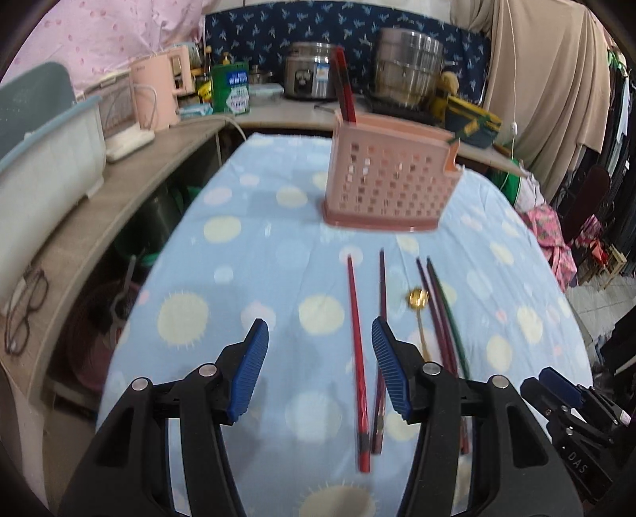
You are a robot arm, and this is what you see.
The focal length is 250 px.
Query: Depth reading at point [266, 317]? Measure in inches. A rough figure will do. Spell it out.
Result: nine inches
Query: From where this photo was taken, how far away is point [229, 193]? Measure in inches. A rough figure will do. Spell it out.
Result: fourteen inches
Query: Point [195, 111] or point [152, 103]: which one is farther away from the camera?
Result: point [195, 111]
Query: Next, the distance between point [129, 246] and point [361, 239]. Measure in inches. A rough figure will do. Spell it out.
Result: twenty-three inches
